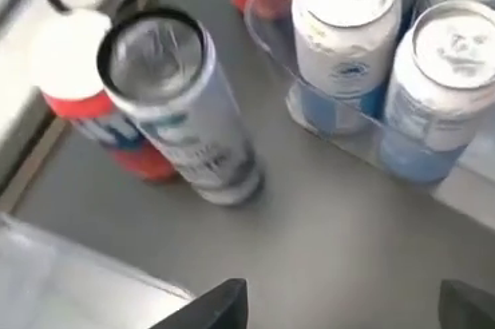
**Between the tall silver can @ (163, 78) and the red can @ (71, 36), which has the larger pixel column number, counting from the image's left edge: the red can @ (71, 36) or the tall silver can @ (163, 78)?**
the tall silver can

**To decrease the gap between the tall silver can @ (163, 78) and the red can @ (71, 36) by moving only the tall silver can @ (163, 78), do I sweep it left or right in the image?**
left

